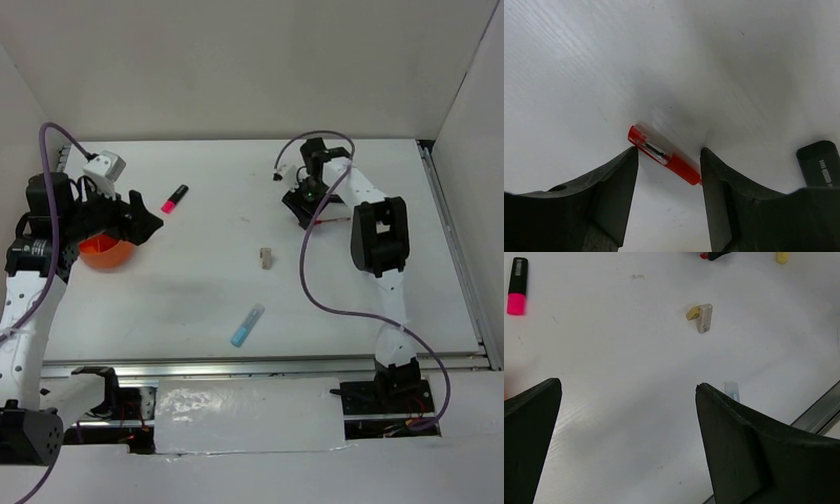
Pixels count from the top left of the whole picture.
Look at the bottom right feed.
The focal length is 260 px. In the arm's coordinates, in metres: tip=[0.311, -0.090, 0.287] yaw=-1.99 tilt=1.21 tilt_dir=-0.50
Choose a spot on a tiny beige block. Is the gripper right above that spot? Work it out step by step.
Tiny beige block: at (702, 317)
Going straight down, the gripper lands at: (598, 422)
Gap right in the picture: about 0.170 m
Gap up in the picture: about 0.181 m
Picture right, in the arm's axes = (cos(yaw), sin(yaw)) = (cos(-1.99), sin(-1.99)) = (-0.407, -0.913)
Picture up, in the arm's axes = (-sin(yaw), cos(yaw)) = (0.913, -0.407)
Move = gap right * picture right + gap up * picture up = 0.170 * (-0.407, -0.913) + 0.181 * (0.913, -0.407) = (0.096, -0.229) m
Goal = tip + move = (0.311, -0.090) + (0.096, -0.229) = (0.407, -0.319) m
Length of the move = sqrt(0.096^2 + (-0.229)^2) = 0.248 m
Lined up (within 0.02 m)? 0.248 >= 0.02, so no
